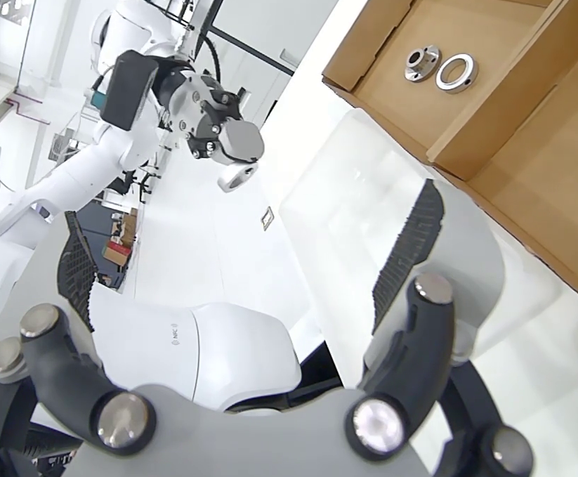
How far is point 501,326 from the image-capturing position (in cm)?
34.7

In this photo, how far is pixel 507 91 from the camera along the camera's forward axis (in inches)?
13.04

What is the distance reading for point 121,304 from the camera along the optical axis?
0.519m

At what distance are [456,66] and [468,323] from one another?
0.474 m

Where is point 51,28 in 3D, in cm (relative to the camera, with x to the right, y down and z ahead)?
(-396.7, -345.1, 472.1)

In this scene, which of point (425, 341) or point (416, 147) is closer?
point (425, 341)

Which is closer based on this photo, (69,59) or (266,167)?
(266,167)

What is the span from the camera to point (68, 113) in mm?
5304

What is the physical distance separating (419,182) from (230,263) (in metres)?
2.195

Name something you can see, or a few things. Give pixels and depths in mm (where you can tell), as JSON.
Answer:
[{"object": "thin ring", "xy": [457, 74]}, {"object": "flanged hub", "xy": [420, 63], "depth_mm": 473}]

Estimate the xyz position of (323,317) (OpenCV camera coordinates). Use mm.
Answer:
(46, 123, 552)

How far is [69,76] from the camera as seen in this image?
16.888 ft

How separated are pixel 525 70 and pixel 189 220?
11.570 feet

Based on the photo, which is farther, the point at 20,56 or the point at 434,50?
the point at 20,56

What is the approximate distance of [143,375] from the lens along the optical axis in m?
0.476

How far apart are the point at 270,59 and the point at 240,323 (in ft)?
2.669

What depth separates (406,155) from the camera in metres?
0.481

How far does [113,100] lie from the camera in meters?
0.275
